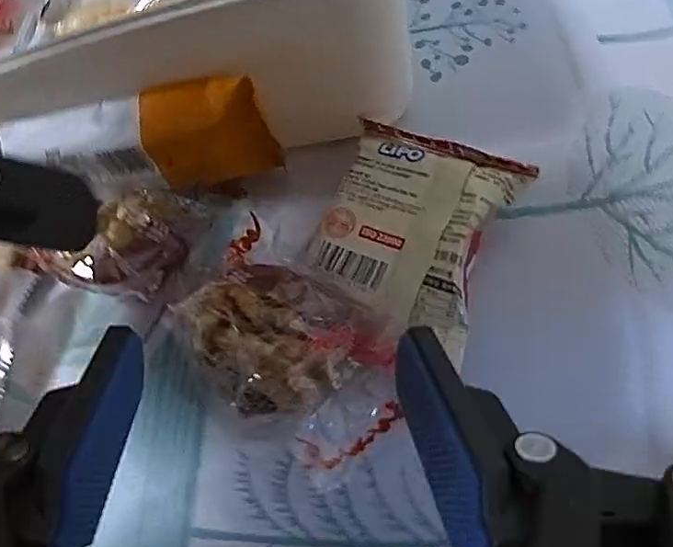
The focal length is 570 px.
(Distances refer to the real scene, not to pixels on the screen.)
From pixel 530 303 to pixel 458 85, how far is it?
0.336 feet

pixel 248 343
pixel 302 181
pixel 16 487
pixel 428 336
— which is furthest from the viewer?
pixel 302 181

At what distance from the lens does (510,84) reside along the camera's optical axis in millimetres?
224

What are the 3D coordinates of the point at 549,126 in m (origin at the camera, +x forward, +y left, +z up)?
(0.211, -0.087, 0.056)

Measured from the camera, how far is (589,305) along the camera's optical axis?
7.07 inches

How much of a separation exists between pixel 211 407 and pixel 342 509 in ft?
0.192

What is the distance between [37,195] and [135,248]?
0.266 ft

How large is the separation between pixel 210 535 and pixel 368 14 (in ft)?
0.579

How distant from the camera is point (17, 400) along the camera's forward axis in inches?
8.22

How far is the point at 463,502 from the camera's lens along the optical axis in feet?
0.275

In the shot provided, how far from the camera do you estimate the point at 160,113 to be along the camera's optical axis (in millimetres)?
182

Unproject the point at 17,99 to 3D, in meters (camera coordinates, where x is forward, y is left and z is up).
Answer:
(0.181, 0.120, 0.063)

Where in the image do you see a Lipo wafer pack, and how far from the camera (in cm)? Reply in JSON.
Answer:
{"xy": [422, 220], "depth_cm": 18.4}

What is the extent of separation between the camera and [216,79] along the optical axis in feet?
0.586

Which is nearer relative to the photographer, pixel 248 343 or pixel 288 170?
pixel 248 343

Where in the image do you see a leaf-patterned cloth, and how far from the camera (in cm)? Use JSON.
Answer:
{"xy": [636, 182], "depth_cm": 19.3}

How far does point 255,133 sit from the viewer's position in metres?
0.189

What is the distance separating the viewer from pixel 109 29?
0.158 meters

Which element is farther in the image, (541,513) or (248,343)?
(248,343)
